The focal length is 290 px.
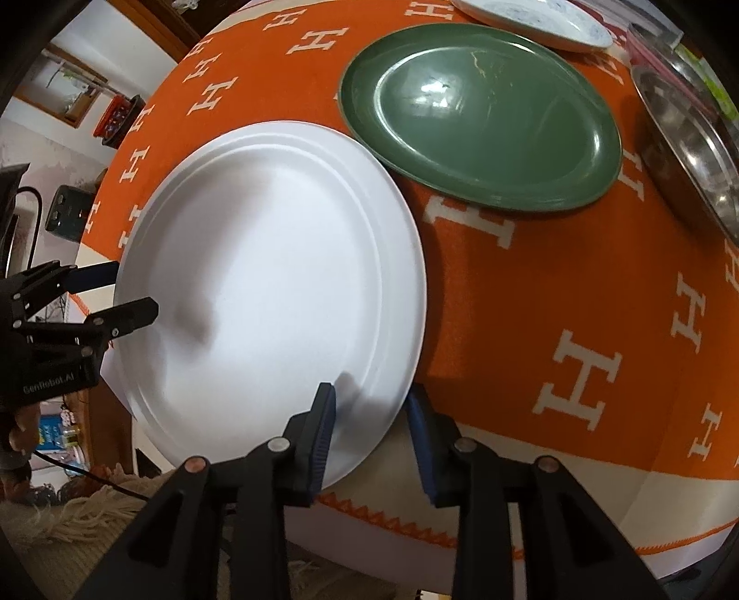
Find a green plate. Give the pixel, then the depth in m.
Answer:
(480, 115), 0.125 m

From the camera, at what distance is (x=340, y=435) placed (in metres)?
0.116

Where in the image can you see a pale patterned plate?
(530, 20)

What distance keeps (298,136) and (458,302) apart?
0.404 ft

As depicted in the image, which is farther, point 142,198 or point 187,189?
point 142,198

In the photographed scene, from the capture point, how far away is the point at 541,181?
11.7cm

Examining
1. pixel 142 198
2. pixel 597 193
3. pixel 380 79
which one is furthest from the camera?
pixel 142 198

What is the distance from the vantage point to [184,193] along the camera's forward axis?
152 millimetres

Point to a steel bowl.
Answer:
(688, 153)

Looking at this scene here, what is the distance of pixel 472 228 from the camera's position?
0.127 meters

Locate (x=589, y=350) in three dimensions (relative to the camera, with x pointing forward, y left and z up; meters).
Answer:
(0.111, -0.111, -0.017)

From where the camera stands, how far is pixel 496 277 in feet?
0.405

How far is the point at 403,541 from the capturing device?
0.123 m

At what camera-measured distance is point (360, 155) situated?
0.401 feet

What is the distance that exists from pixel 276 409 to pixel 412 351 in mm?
78

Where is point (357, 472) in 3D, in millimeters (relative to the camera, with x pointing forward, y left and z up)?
(131, 7, -80)

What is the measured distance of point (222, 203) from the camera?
0.495ft

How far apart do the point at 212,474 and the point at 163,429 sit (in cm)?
12.9

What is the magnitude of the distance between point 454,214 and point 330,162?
67 millimetres
